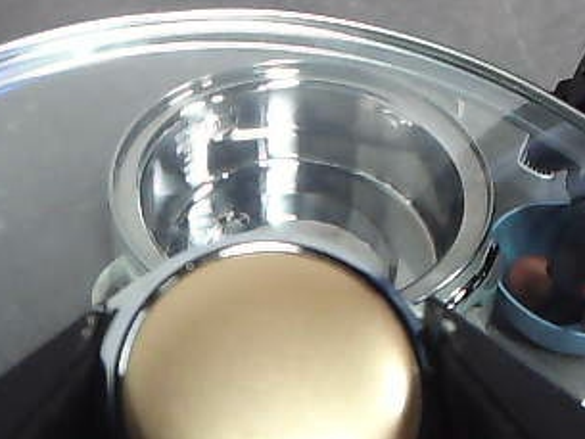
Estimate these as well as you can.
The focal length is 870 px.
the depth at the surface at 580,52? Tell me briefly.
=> About 822 millimetres.
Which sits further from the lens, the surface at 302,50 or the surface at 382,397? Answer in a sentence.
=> The surface at 302,50 is further.
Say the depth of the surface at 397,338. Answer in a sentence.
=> The surface at 397,338 sits about 111 millimetres away.
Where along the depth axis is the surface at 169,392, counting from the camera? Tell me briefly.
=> About 105 millimetres from the camera.
